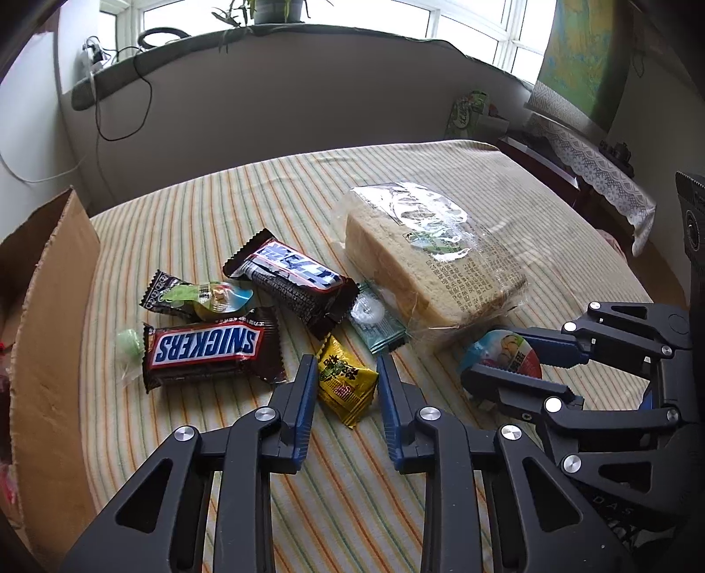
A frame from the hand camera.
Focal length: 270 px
<question>Please compute the straight-line distance between the striped cloth located at (198, 407) and the small yellow packet located at (345, 381). A rough figure will do.</question>
<answer>Roughly 73 millimetres in a straight line.</answer>
<question>Looking at this photo, what's the depth of the green jelly cup located at (207, 297)? A rough figure will do.</question>
<answer>It's 122 millimetres away.</answer>
<question>How far do you reckon the green jelly cup located at (207, 297) is from the green candy located at (127, 343)? A rough figure will do.</question>
<answer>approx 60 millimetres</answer>
<question>Camera distance of the blue label located at (295, 275)? A rough figure will do.</question>
<answer>The depth is 141 millimetres.</answer>
<question>Work out how far the green candy located at (127, 343) is from the camera's viewpoint. A rough figure will do.</question>
<answer>The green candy located at (127, 343) sits about 112 millimetres away.</answer>
<question>Find the real distance, not the image one, between the blue label located at (295, 275) and point (354, 489). A rough figure will do.</question>
<answer>About 109 millimetres.</answer>
<question>I'd like the distance from the camera to the small yellow packet located at (345, 381). A rough figure will do.</question>
<answer>115 millimetres, roughly.</answer>
